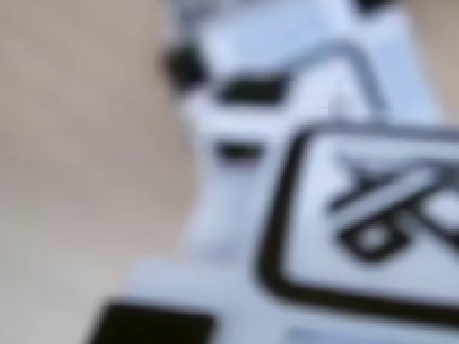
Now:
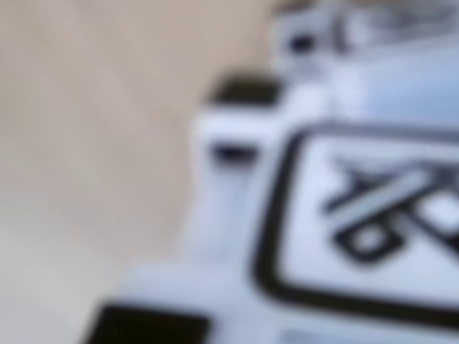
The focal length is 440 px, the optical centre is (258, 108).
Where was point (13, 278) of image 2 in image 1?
[156, 221]
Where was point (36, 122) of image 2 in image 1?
[154, 88]
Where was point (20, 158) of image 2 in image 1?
[147, 119]
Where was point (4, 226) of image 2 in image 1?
[144, 176]
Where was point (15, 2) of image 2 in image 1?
out of view
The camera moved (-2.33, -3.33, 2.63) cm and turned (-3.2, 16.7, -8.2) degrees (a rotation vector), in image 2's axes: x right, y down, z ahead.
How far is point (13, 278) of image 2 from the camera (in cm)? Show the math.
In image 1: (156, 221)
Lens distortion: small
Without the rotation = (156, 221) rotated by (3.2, -16.7, 8.2) degrees = (-7, 180)
Shift in y = 180 − 278 = -98 px
Pixels from centre = 180 − 108 = 72 px
Depth = (focal length × move down − pixels from centre × move ahead) ÷ shift = (440 × (-3.33) − 72 × 2.63) ÷ (-98) = (-1465.2 − 189.36) ÷ (-98) = -1654.56 ÷ (-98) = 16.9 cm
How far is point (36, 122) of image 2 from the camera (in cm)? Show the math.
In image 1: (154, 88)
Lens distortion: small
Without the rotation = (154, 88) rotated by (3.2, -16.7, 8.2) degrees = (10, 33)
Shift in y = 33 − 122 = -89 px
Pixels from centre = 33 − 108 = -75 px
Depth = (focal length × move down − pixels from centre × move ahead) ÷ shift = (440 × (-3.33) − (-75) × 2.63) ÷ (-89) = (-1465.2 − (-197.25)) ÷ (-89) = -1267.95 ÷ (-89) = 14.2 cm
